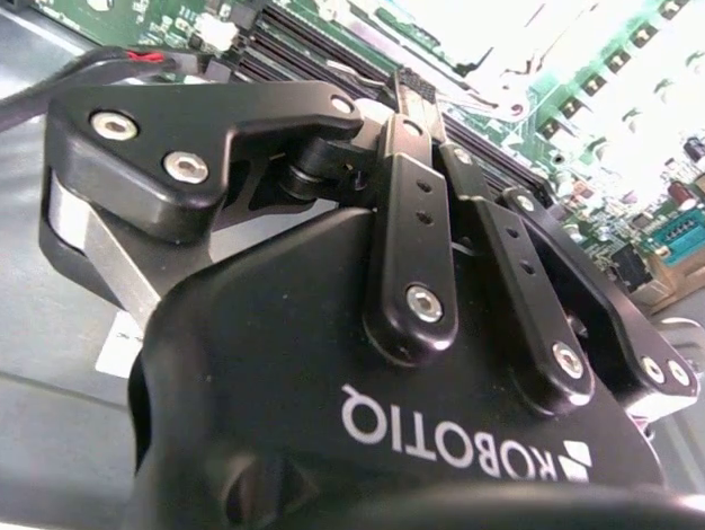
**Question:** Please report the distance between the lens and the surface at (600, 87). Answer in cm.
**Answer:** 16.3cm

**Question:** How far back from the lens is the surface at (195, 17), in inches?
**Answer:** 6.0in

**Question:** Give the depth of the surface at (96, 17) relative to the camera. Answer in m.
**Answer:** 0.153m

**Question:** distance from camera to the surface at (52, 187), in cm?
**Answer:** 7.3cm

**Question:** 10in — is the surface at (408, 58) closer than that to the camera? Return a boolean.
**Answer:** True

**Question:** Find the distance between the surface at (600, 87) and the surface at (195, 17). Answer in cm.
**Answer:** 14.7cm

